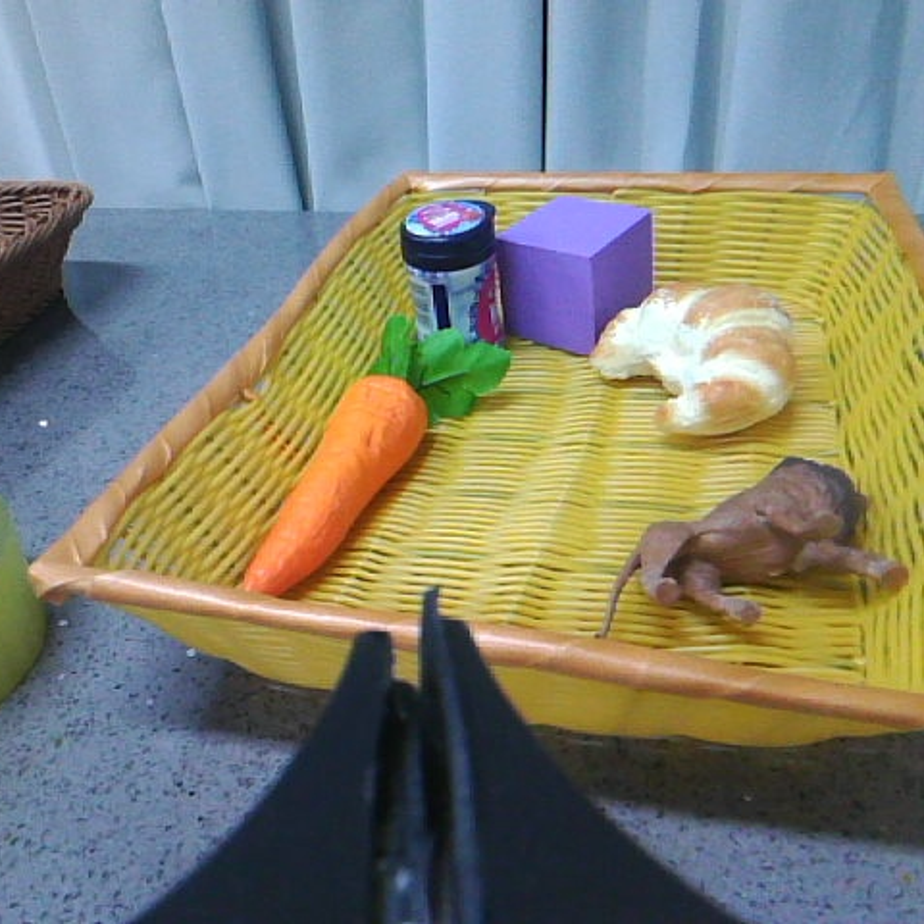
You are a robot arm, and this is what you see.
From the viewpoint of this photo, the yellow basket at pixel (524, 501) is 410 millimeters away.
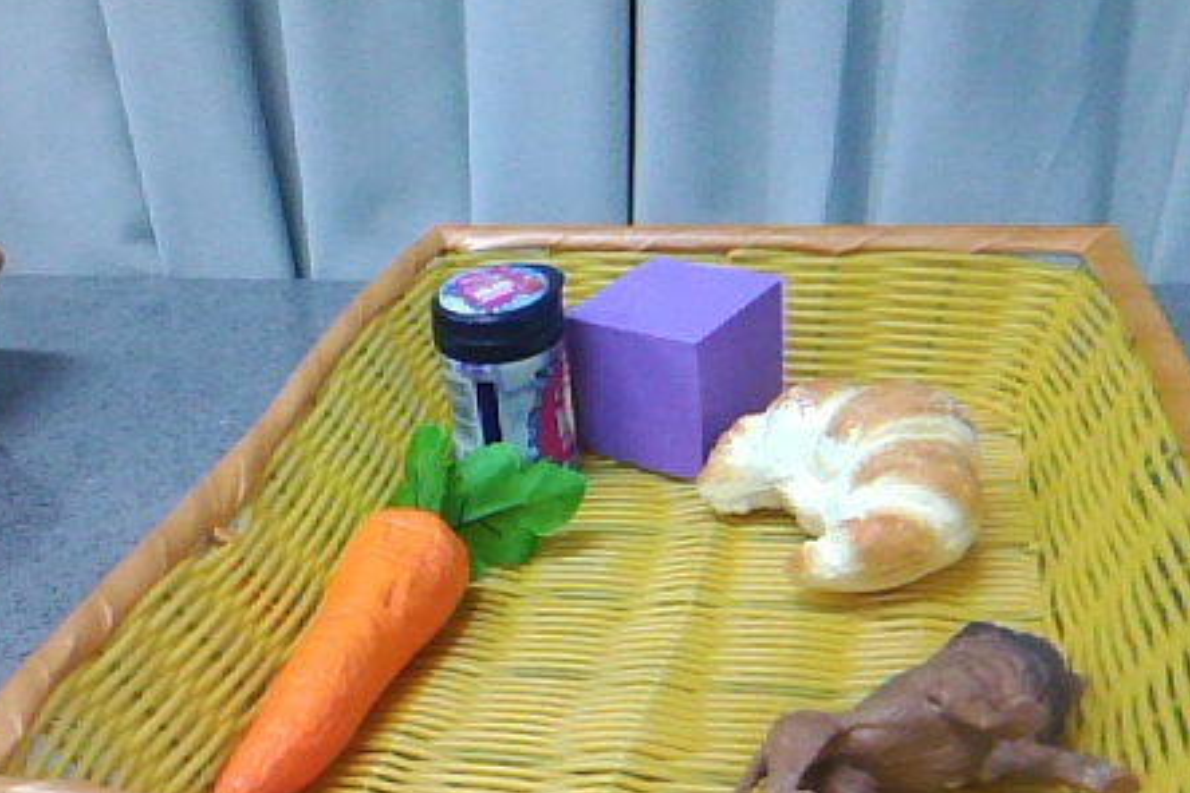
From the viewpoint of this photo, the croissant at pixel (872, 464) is 431 millimeters away.
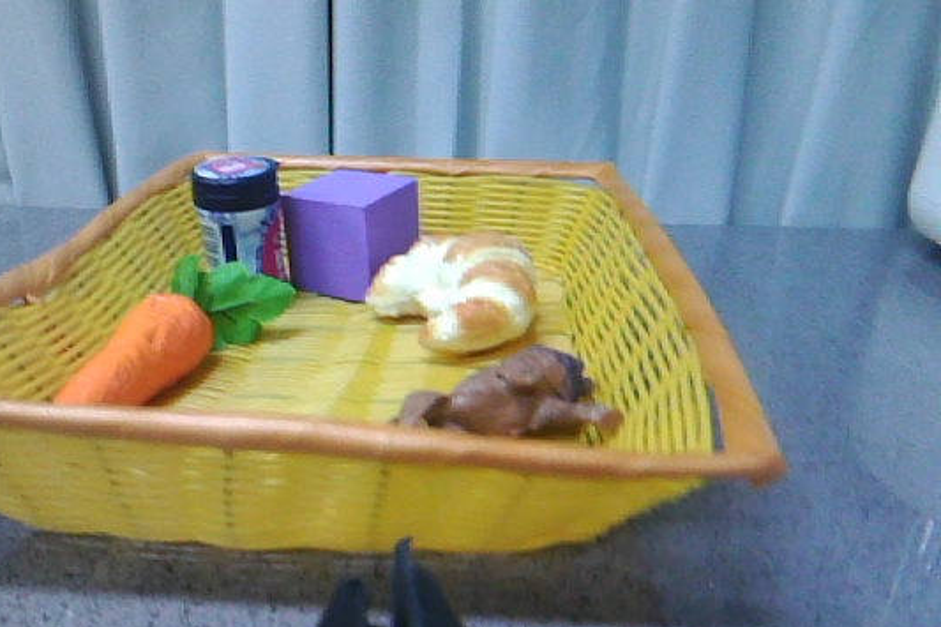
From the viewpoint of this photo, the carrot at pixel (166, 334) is 395 millimeters away.
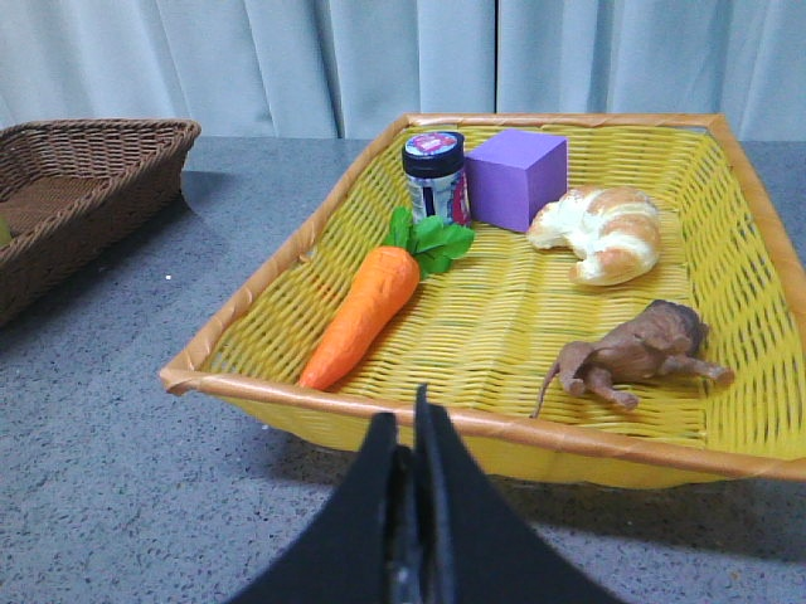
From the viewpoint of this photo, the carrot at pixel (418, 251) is 462 millimeters away.
